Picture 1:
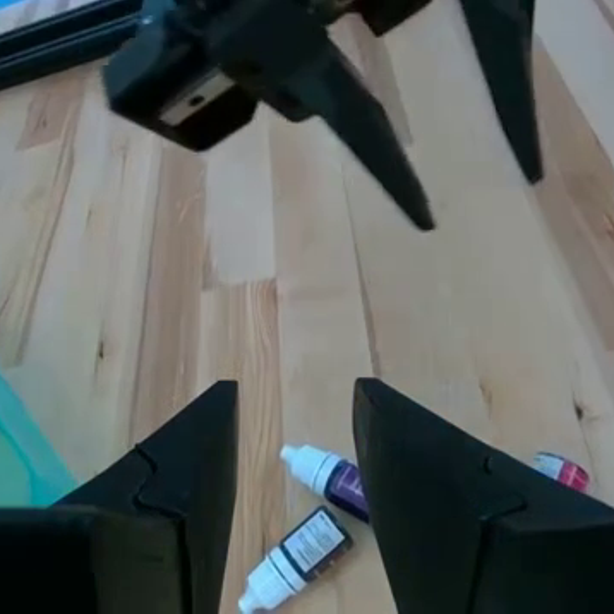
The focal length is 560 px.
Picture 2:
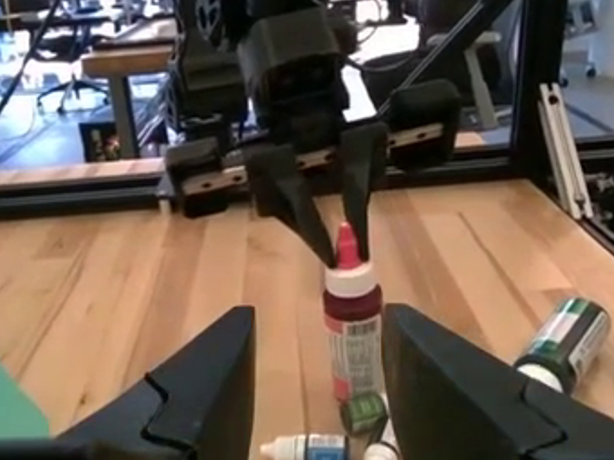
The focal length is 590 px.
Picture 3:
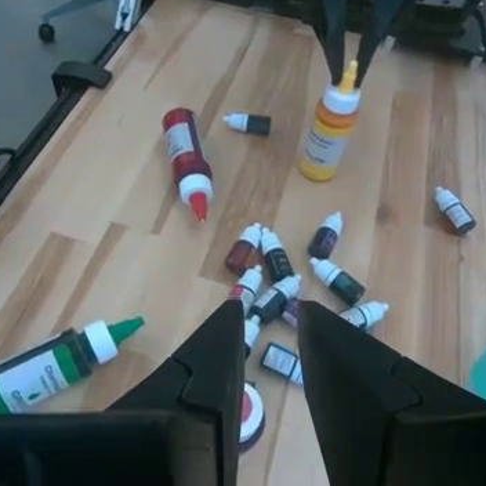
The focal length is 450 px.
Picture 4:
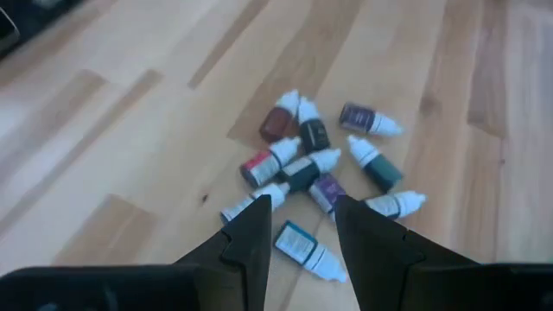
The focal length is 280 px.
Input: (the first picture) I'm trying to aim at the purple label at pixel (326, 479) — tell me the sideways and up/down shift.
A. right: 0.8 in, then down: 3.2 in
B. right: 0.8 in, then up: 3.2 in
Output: A.
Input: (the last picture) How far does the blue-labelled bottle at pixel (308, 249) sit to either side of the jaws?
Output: right: 0.3 in
